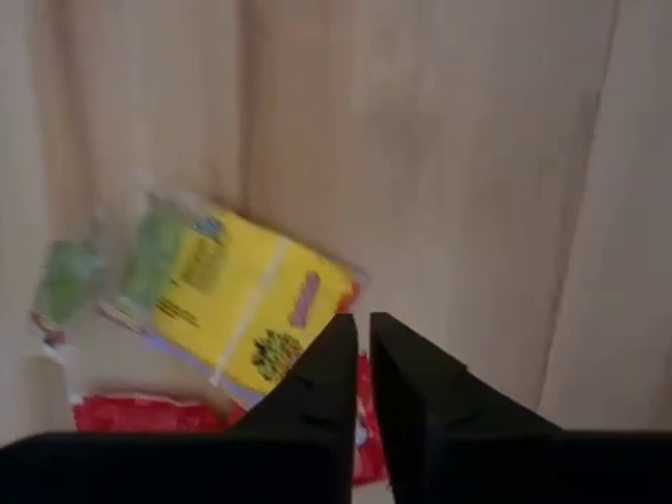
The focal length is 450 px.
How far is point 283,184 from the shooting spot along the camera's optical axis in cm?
18.9

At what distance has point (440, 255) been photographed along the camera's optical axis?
0.627ft

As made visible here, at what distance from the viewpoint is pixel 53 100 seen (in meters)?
0.189

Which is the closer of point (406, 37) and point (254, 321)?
point (406, 37)

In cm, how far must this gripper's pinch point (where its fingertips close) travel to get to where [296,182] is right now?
9.6

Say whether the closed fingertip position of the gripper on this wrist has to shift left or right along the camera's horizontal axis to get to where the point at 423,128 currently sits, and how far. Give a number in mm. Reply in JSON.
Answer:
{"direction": "right", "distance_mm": 29}

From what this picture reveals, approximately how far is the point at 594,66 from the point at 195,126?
15.4 cm

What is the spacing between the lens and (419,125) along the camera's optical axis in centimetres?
17.9

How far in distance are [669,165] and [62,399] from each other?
0.294m

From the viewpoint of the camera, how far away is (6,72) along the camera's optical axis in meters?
0.188

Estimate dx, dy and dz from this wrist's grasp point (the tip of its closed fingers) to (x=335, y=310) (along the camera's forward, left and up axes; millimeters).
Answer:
(84, 5, -5)

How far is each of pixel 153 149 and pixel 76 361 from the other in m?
0.114

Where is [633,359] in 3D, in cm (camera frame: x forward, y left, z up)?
(19.5, -12.5, -4.5)

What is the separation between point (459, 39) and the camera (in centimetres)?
17.0

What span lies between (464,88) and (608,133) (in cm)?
5.6

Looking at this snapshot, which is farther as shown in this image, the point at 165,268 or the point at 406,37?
the point at 165,268

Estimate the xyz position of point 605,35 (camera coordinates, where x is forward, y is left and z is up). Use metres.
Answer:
(0.166, -0.096, 0.077)

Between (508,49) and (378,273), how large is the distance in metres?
0.099

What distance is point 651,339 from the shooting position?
192 mm

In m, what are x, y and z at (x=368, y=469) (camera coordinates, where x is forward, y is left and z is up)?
(0.210, -0.015, -0.101)

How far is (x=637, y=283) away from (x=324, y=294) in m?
0.127

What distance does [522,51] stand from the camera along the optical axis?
170 mm

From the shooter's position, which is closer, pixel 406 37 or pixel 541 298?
pixel 406 37

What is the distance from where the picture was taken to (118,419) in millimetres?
218

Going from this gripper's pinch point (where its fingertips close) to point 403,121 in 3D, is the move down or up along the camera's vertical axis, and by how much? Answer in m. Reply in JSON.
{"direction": "up", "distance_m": 0.071}
